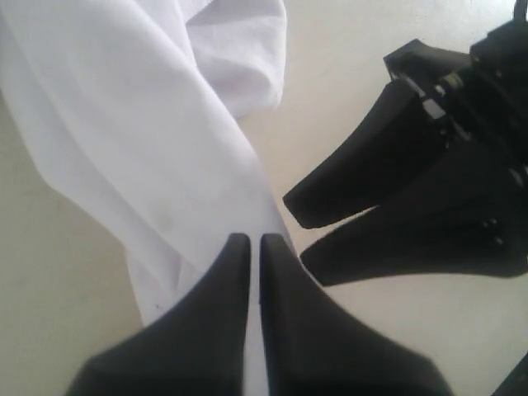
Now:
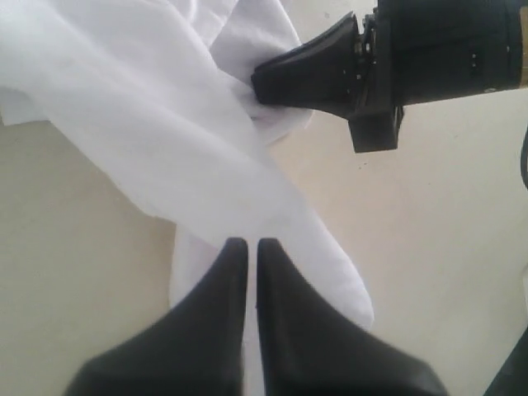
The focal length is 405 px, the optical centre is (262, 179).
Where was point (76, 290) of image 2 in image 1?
[115, 238]
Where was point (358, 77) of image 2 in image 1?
moved
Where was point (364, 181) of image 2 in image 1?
hidden
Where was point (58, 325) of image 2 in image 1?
[96, 270]
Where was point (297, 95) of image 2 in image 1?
moved
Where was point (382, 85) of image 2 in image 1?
moved
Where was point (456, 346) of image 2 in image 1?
[484, 330]
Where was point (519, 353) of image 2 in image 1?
out of view
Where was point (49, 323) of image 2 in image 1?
[89, 268]
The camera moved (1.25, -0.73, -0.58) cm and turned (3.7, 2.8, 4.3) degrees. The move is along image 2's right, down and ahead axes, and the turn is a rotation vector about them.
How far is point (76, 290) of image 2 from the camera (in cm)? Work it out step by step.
Match in image 1: (115, 238)
Lens distortion: small
With the camera's turn undone = (115, 238) rotated by (-3.7, -2.8, -4.3) degrees = (96, 278)
Parallax in x = 96 - 76 = 20 px
Pixels from centre = 96 - 262 = -166 px
Depth = (focal length × move right - pixels from centre × move ahead) / parallax = (405 × 1.25 - (-166) × (-0.58)) / 20 = (506.25 - 96.28) / 20 = 409.97 / 20 = 20.5 cm
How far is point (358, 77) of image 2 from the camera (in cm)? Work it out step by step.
Match in image 1: it moved, so can't triangulate
Depth by eye ≈ 21.2 cm
